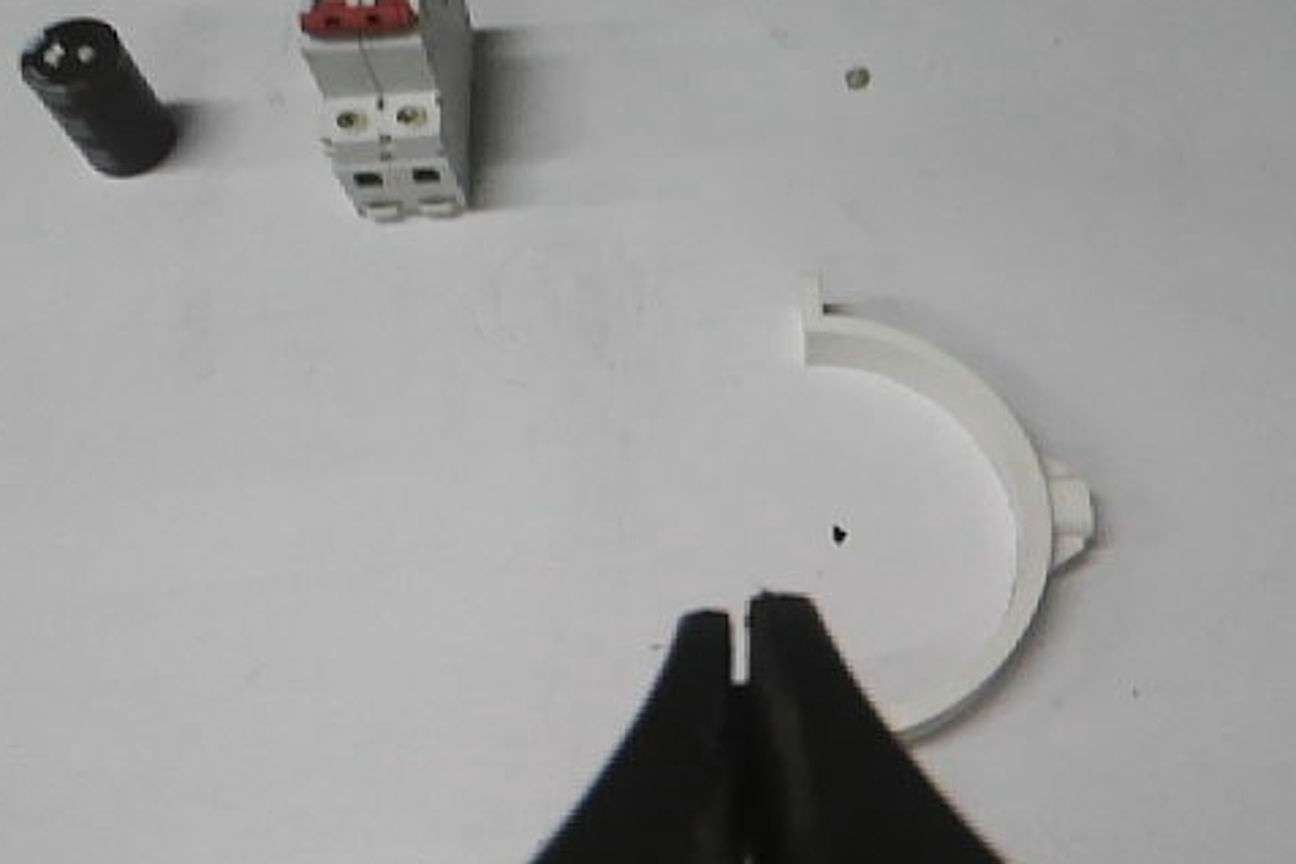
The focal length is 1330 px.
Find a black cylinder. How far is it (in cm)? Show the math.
Location: (77, 63)
Edges: (64, 125), (136, 68)
Span in the image = √((136 - 64)² + (125 - 68)²) = 92 px
True span ≈ 2.8 cm
Depth = focal length × true span / span in the image = 1330 × 2.8 / 92 = 40.5 cm
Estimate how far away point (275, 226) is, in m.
0.43
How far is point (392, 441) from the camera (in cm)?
39.1
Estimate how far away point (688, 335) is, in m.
0.41
